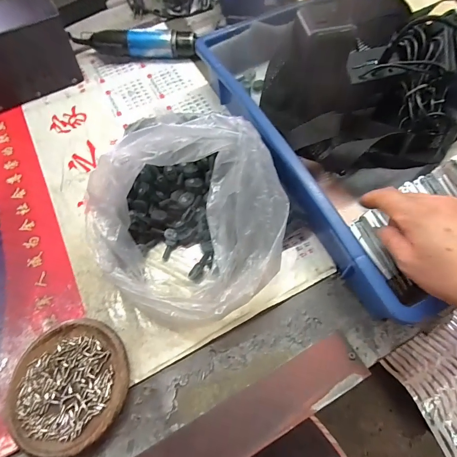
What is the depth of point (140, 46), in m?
0.50
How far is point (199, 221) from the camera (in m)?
0.27
